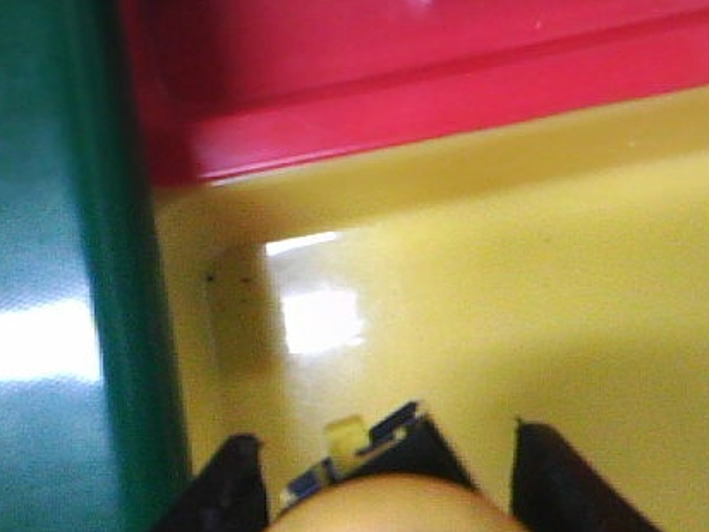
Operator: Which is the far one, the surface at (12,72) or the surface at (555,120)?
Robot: the surface at (555,120)
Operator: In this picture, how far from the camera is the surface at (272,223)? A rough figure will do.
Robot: 217 mm
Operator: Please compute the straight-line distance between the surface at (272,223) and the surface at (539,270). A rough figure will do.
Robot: 70 mm
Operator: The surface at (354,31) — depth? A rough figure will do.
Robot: 223 mm
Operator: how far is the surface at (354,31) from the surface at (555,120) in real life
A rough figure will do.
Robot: 63 mm
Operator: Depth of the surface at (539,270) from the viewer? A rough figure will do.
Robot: 218 mm
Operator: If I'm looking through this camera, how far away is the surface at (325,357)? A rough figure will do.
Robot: 220 mm
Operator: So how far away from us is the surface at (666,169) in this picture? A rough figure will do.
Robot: 216 mm
